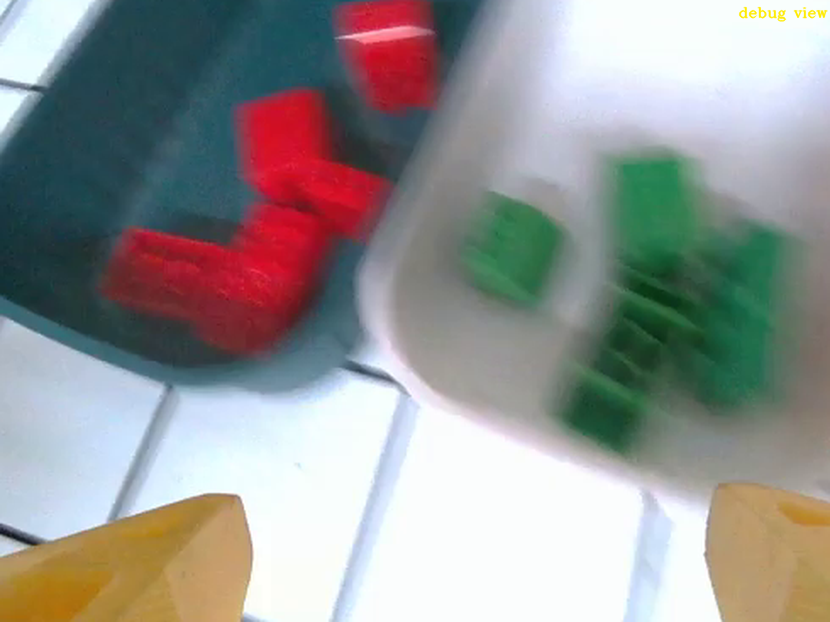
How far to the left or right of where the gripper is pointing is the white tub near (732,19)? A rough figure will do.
122mm right.
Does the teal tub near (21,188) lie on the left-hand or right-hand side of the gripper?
Left.
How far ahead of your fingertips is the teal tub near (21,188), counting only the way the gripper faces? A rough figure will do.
183mm.
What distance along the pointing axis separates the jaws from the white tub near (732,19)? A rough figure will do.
258mm.
